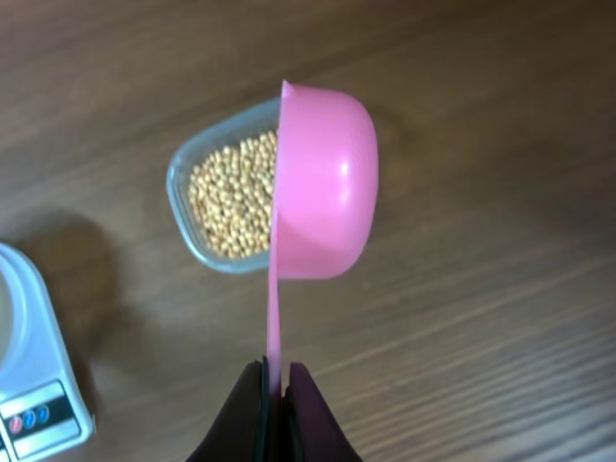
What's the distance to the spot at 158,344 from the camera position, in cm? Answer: Its depth is about 38.2cm.
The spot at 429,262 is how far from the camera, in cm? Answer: The camera is 38.4cm from the spot at 429,262.
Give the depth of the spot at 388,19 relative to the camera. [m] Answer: Approximately 0.416m.
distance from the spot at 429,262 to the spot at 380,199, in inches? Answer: Approximately 2.8in.
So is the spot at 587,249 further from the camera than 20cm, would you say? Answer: Yes
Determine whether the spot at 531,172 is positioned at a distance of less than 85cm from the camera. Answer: Yes
